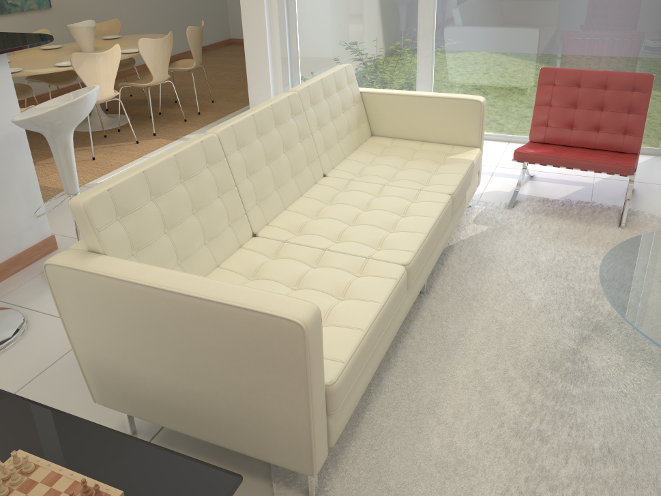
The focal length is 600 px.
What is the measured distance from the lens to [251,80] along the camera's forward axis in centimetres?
575

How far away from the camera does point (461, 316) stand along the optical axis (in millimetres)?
2906

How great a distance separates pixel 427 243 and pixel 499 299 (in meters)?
0.58

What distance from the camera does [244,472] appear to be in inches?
84.2

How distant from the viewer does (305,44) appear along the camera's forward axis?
217 inches

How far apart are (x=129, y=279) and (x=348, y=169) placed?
6.04 feet

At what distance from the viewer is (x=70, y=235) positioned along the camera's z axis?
3.83 metres

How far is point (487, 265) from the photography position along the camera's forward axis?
3.32 meters

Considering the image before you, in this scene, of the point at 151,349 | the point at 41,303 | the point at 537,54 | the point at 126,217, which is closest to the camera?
the point at 151,349

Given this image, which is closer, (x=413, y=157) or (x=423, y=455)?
(x=423, y=455)

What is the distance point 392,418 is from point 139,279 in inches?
43.3

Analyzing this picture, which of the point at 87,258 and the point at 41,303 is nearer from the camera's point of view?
the point at 87,258

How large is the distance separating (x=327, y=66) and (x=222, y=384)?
4.23m

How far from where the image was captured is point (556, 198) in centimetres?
408

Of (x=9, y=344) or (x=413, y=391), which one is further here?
(x=9, y=344)

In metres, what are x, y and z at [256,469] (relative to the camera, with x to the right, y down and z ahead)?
(-0.26, 0.77, 2.15)

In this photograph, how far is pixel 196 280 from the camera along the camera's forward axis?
1.83 meters

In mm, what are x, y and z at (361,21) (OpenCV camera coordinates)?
(271, -1997, 5218)

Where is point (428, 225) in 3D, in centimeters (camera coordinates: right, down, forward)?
(45, -11, 280)

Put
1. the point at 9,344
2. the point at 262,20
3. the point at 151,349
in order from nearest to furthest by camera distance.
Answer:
the point at 151,349
the point at 9,344
the point at 262,20

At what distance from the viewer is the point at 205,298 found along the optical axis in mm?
1750

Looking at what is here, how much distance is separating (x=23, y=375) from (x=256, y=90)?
382 cm

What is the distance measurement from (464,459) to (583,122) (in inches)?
106
